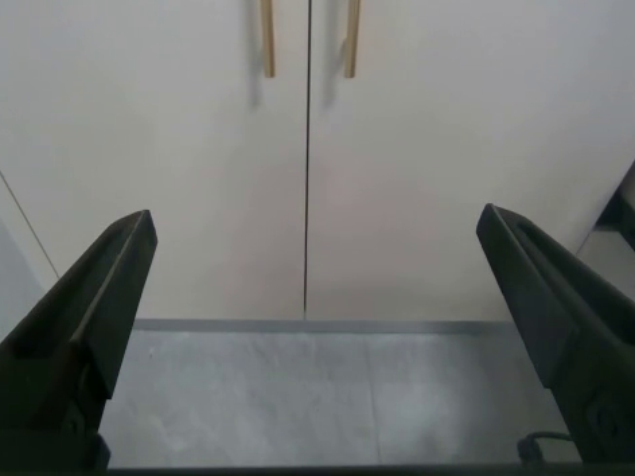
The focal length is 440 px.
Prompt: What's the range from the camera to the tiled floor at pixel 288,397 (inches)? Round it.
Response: About 30 in.

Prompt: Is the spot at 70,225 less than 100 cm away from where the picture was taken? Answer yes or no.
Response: Yes.

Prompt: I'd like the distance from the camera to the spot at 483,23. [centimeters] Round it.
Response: About 43 cm.

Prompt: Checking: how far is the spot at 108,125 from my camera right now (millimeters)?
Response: About 484 mm.

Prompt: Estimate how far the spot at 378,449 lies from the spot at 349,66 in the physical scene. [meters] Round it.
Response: About 0.58 m.

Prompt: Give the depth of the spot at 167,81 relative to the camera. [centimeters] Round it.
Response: About 45 cm.

